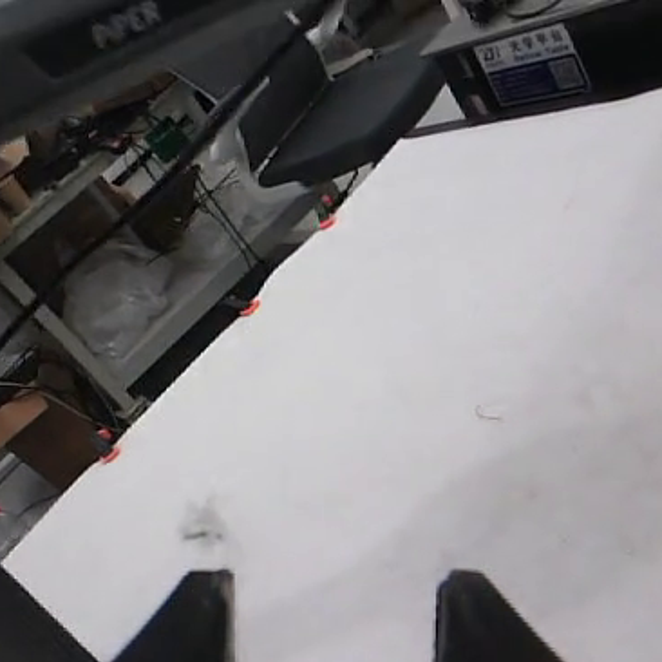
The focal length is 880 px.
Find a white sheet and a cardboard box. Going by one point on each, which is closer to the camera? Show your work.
White sheet: pixel (655, 281), depth ≈ 53.3 cm
Cardboard box: pixel (31, 425), depth ≈ 234.7 cm
Depths: 53.3 < 234.7
Answer: white sheet
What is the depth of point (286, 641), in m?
0.487
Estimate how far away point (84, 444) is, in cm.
241.9
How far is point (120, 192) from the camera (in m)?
2.764
